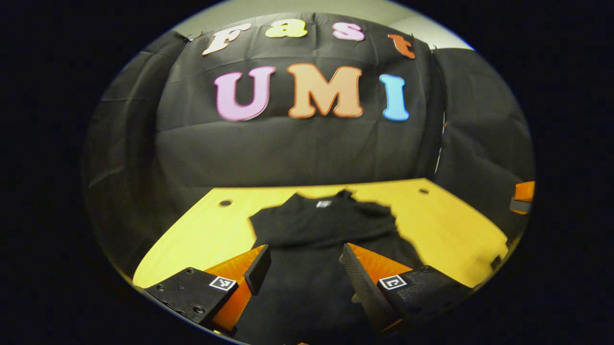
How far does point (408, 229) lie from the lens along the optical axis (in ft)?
1.009

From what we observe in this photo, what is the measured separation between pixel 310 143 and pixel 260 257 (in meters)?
0.585

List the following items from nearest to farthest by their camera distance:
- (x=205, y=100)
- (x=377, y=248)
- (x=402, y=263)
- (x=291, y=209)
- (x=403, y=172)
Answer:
(x=402, y=263), (x=377, y=248), (x=291, y=209), (x=205, y=100), (x=403, y=172)

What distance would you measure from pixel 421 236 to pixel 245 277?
0.396 m

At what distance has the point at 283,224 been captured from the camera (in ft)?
1.138

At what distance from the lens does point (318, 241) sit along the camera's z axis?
274 mm

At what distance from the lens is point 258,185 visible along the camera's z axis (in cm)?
67.4

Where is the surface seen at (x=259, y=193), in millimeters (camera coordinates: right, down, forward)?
(-180, 86, 556)

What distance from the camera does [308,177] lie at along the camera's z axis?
2.255ft

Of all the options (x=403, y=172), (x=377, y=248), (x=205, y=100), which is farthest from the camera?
(x=403, y=172)

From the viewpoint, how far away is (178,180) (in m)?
0.593

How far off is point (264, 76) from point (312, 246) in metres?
0.729

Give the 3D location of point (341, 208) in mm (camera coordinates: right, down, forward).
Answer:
(90, 102, 383)

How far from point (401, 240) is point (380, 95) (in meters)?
0.667

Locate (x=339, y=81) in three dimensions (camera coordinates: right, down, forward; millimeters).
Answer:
(142, -458, 540)

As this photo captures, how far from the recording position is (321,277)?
0.647 feet

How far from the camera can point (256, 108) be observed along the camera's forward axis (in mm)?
579

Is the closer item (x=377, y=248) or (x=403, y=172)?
(x=377, y=248)

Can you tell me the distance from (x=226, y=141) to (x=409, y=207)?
2.565ft

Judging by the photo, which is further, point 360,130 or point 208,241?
point 360,130

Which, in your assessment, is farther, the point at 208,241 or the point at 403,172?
the point at 403,172

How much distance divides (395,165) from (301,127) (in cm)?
50.8

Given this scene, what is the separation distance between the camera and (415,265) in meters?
0.187
